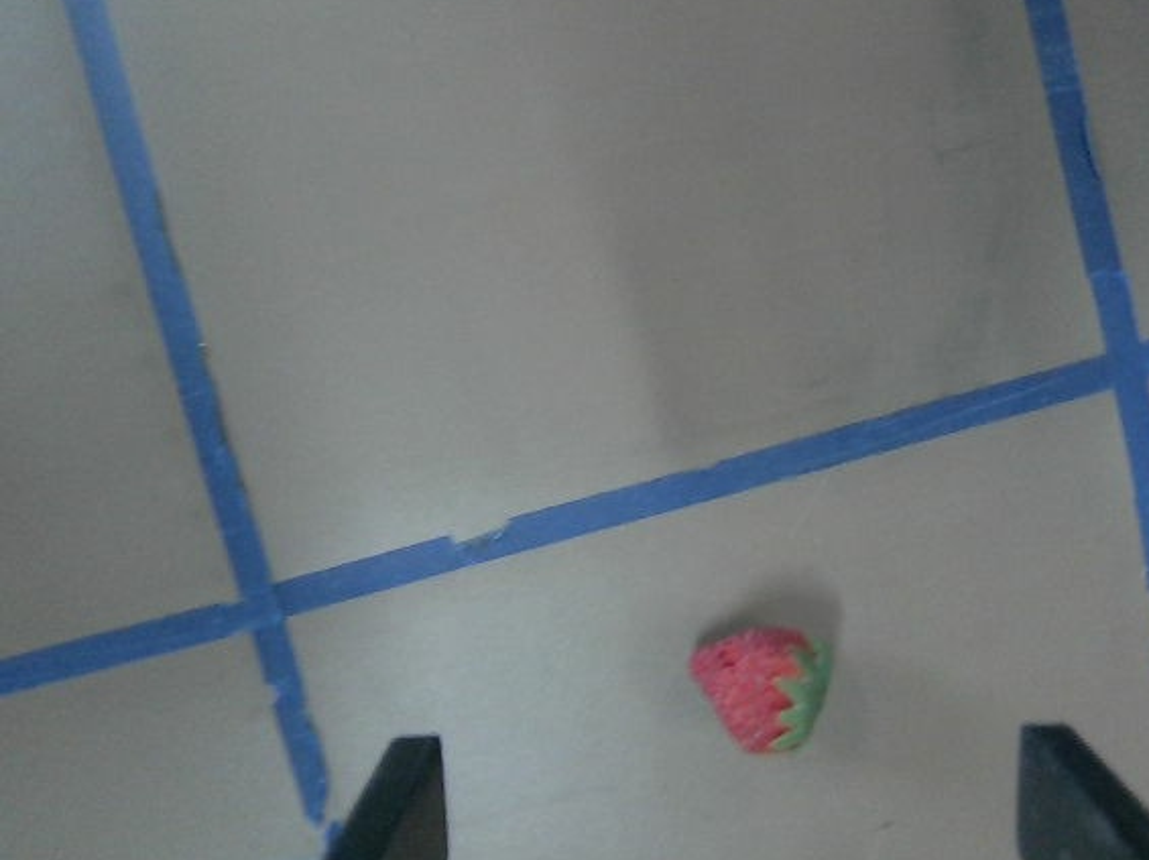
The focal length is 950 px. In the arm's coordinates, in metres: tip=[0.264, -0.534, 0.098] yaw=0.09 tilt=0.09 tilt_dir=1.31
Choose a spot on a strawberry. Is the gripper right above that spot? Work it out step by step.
Strawberry: pixel (761, 678)
Where the gripper would land: (691, 614)
Offset right in the image ≈ 0.016 m
Offset up in the image ≈ -0.010 m
Image right, in the arm's axes = (cos(yaw), sin(yaw)) = (cos(0.09), sin(0.09)) = (0.996, 0.090)
Image up, in the arm's axes = (-sin(yaw), cos(yaw)) = (-0.090, 0.996)
Move = offset right · image right + offset up · image up = 0.016 · (0.996, 0.090) + (-0.010) · (-0.090, 0.996) = (0.017, -0.009) m
New position = tip + move = (0.264, -0.534) + (0.017, -0.009) = (0.281, -0.543) m
Distance to move = √(0.017² + (-0.009)²) = 0.019 m
Lined up (within 0.02 m)? 0.019 < 0.02, so yes
